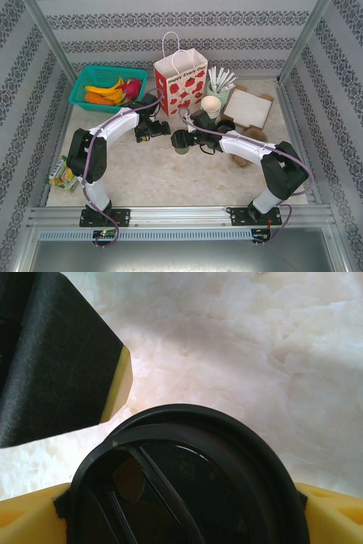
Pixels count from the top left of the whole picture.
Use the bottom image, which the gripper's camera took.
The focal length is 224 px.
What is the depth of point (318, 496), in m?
0.08
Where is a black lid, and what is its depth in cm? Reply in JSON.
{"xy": [186, 481], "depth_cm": 7.1}
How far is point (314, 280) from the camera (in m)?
0.18
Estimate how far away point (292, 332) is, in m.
0.18
